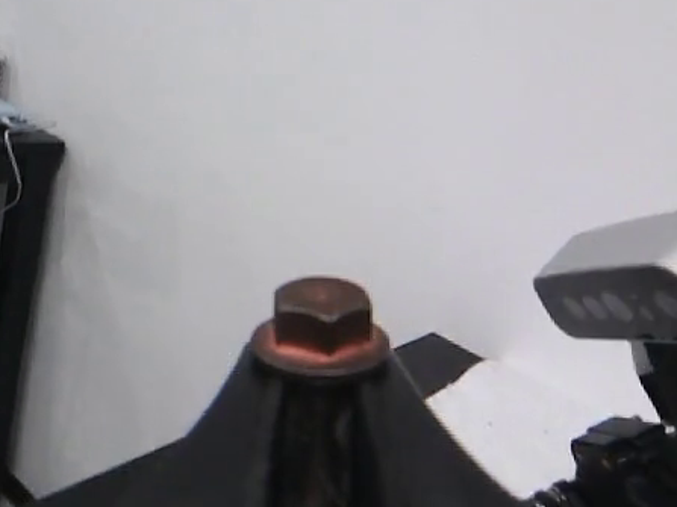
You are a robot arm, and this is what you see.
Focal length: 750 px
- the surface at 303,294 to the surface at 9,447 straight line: 58.4 inches.
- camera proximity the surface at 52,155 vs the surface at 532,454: The surface at 532,454.
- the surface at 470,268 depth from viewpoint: 29.5 inches.
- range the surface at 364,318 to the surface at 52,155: 45.9 inches.
